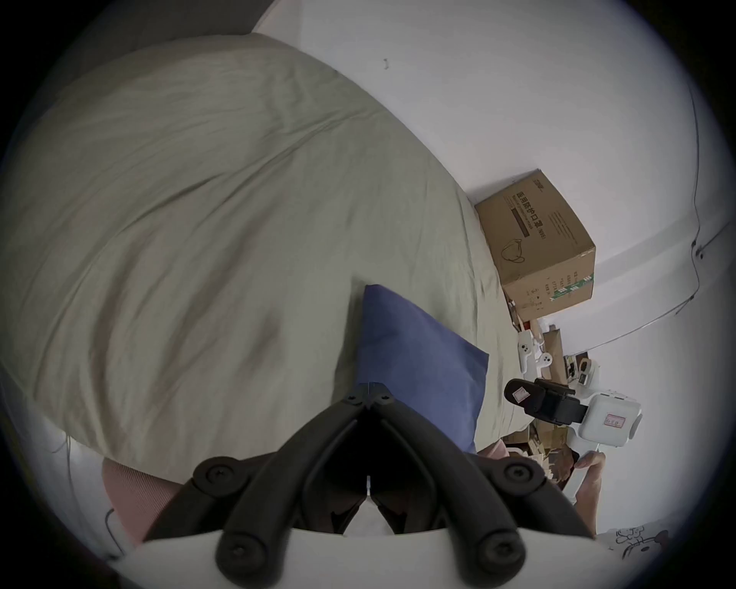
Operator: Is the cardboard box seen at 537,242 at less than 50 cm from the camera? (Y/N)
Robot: N.
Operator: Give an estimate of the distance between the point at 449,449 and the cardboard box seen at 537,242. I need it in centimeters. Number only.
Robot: 108.6
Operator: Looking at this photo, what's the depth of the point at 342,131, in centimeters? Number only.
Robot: 34.2
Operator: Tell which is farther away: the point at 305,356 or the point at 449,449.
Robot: point at 305,356
